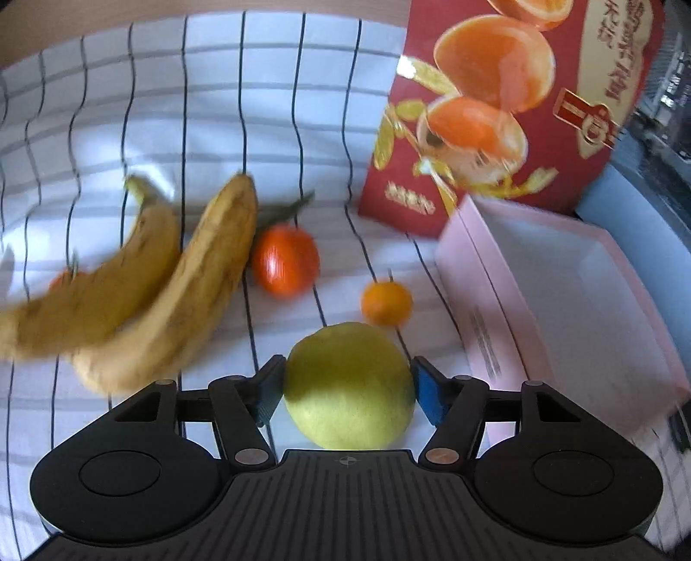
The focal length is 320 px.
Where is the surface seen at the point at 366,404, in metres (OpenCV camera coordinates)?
(0.007, 0.043, 0.111)

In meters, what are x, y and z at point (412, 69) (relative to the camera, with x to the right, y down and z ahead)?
(0.045, -0.147, 0.183)

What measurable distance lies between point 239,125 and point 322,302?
15.3 centimetres

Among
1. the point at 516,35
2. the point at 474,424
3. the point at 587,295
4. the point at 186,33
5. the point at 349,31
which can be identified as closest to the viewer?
the point at 474,424

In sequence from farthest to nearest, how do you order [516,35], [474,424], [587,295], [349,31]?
[587,295], [349,31], [516,35], [474,424]

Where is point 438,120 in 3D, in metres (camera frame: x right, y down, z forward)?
(0.065, -0.116, 0.201)

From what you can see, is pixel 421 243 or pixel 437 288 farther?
pixel 421 243

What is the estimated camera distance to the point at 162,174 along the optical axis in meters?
0.19

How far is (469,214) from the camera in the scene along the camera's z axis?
21.5 cm

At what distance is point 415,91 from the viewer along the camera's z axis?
0.630 ft

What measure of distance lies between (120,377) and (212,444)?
0.06 meters

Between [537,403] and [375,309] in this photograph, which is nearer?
[537,403]

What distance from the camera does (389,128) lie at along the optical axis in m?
0.22

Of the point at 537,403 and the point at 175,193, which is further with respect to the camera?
the point at 175,193

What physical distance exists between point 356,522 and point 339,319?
0.17m

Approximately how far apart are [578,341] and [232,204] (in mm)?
301

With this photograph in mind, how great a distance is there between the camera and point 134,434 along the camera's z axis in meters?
0.06

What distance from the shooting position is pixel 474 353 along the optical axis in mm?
199

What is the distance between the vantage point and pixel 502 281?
0.587 ft

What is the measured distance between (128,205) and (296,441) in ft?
0.63

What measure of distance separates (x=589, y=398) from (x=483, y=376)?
120 mm

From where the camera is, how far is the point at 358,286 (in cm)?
23.2

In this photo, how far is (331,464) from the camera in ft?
0.19
